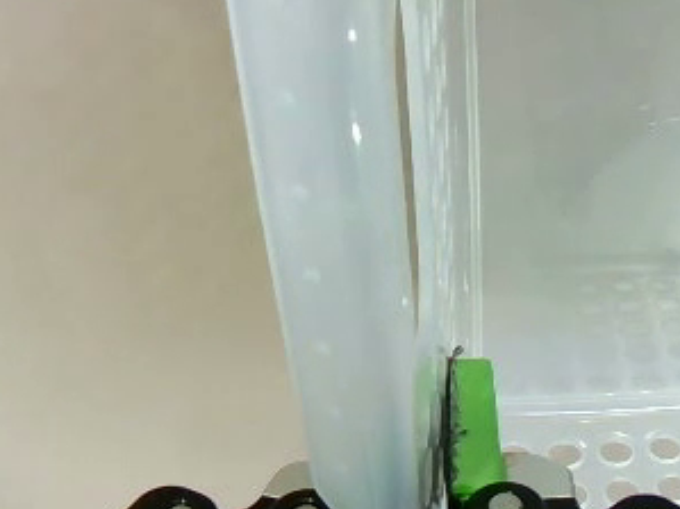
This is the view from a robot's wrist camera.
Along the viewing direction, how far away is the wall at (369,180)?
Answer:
0.080 metres
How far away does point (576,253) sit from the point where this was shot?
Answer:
0.195 metres
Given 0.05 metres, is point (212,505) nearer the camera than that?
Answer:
no
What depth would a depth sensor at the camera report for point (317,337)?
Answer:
0.088 metres
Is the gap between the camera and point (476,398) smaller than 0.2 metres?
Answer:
yes
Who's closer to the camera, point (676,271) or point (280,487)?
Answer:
point (280,487)
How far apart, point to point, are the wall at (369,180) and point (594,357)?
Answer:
0.146 metres
